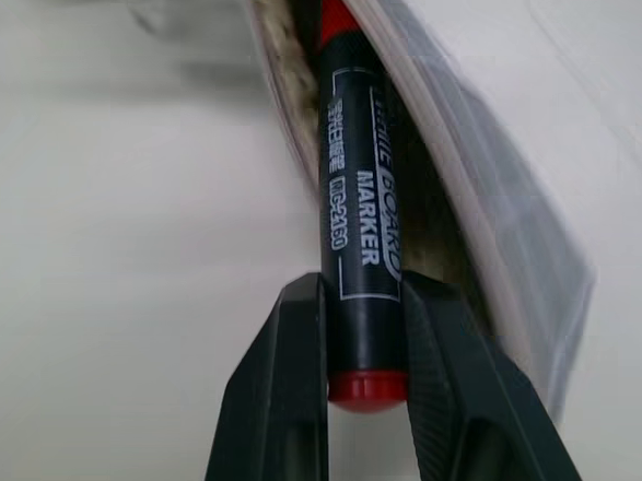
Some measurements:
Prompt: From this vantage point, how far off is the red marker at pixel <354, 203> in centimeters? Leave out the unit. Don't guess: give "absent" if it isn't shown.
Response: 9.7

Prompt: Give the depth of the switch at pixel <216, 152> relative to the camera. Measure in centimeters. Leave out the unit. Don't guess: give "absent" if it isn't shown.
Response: absent

